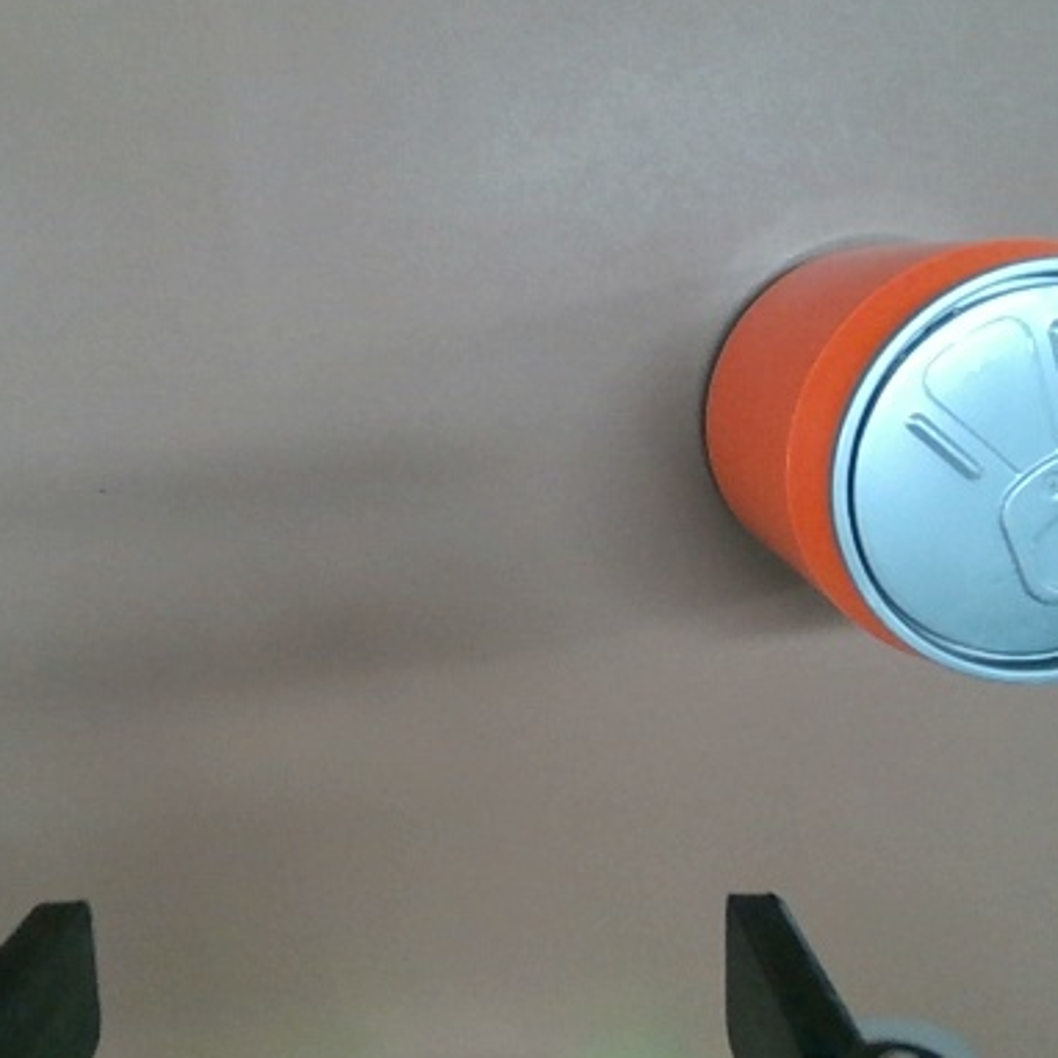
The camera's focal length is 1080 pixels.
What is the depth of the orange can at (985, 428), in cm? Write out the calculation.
Actual span ≈ 17.1 cm
Endpoints: (985, 242), (985, 674)
Span in the image = 674 − 242 = 432 px
Distance = focal length × actual span / span in the image = 1080 × 17.1 / 432 = 42.8 cm
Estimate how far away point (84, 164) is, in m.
0.58
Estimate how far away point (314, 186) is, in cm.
57.9
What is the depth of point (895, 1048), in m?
0.11
